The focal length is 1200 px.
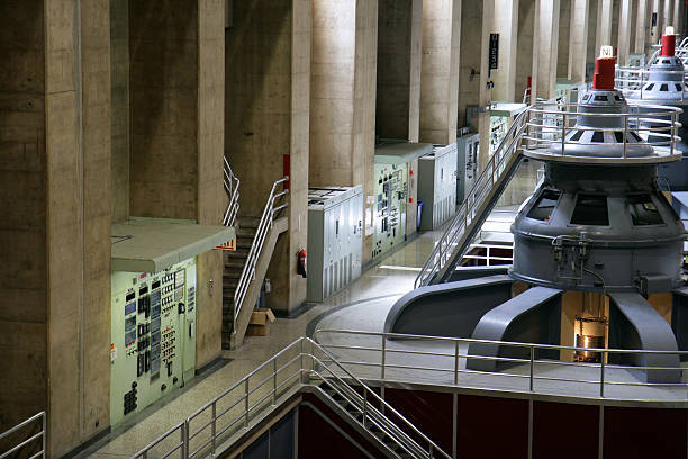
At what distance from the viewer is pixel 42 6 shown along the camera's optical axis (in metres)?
13.8

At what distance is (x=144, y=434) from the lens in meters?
16.0

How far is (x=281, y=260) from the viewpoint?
22.8 metres

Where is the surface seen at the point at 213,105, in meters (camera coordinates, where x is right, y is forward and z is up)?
(-2.09, 19.08, 1.98)

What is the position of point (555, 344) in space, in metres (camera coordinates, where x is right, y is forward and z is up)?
(3.56, 20.08, -1.93)

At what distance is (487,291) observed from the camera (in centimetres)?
2095

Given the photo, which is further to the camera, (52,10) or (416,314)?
(416,314)

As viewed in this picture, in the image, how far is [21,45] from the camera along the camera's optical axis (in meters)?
13.9

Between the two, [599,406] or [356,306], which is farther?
[356,306]

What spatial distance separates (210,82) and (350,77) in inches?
270

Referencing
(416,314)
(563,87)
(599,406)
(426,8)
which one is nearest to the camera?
(599,406)

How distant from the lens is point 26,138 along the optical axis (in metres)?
14.0

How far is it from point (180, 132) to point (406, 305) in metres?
4.88

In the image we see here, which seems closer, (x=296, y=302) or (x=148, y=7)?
(x=148, y=7)

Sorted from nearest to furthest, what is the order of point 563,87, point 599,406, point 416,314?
point 599,406 → point 416,314 → point 563,87

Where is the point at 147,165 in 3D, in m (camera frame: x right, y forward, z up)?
(-3.08, 18.78, 1.00)

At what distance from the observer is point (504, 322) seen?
61.2 ft

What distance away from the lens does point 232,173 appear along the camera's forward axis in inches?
869

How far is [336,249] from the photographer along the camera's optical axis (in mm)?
24859

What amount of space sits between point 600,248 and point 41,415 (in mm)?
9776

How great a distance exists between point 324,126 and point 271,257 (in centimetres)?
432

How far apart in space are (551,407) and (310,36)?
33.4 ft

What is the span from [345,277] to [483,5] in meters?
14.6
